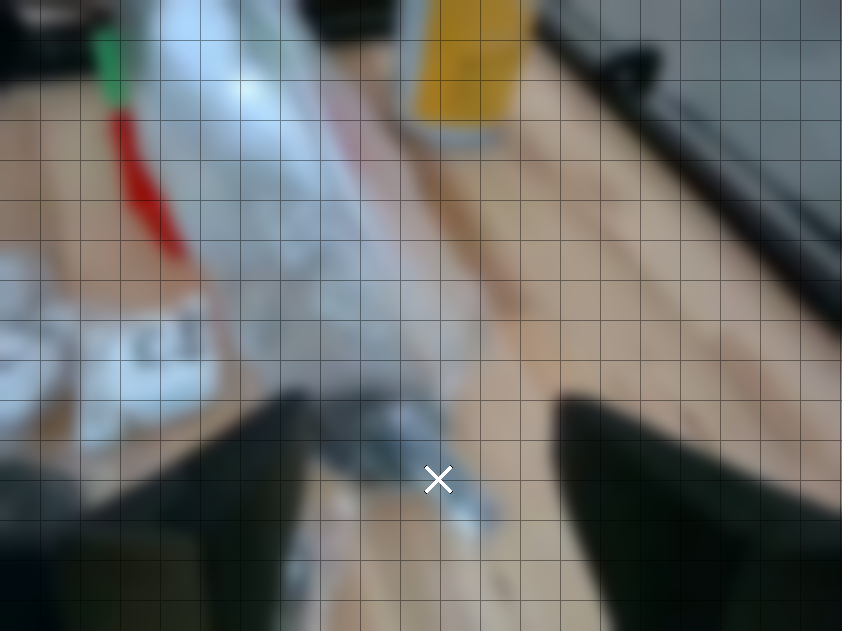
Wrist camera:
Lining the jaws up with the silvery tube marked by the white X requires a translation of 2.3 cm right and 13.7 cm down.
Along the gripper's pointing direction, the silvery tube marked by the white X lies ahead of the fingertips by 16.4 cm.
